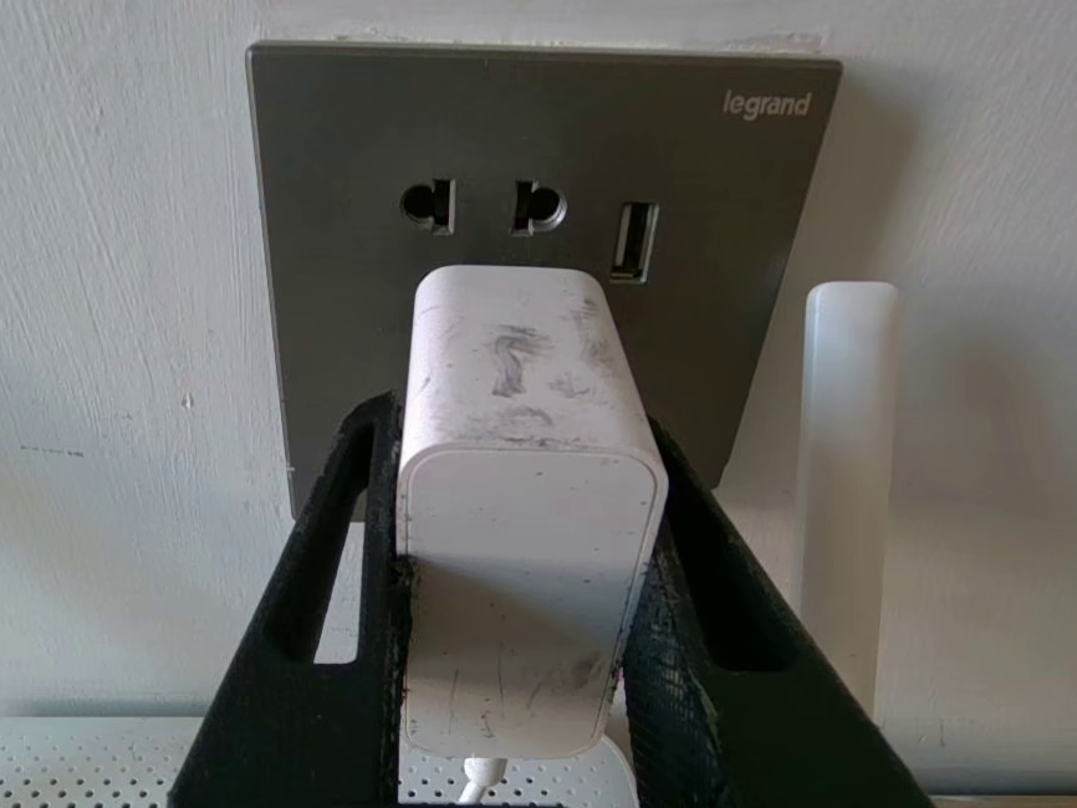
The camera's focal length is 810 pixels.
> Sorting objects by depth in ascending order, with depth measured from the camera, which comes last, the adapter or the router?
A) the adapter B) the router
B)
> After swapping the router with the adapter, is the router on the right or left side of the adapter, as seen by the camera?
A) right B) left
A)
> From the camera's view, which side of the router faces away from the wall socket, right or left, so a sideways reach there won't hit the wall socket?
A) left B) right
A)
> Reading the picture as a north-up map, is the adapter further north than the wall socket?
A) no B) yes
A)
> In image coordinates where y increases downward, which object has the bigger y value: the adapter or the router?
A) the adapter B) the router
B)
> Sorting items by how far they are from the camera, closest first, does the wall socket come after the router?
A) no B) yes
A)
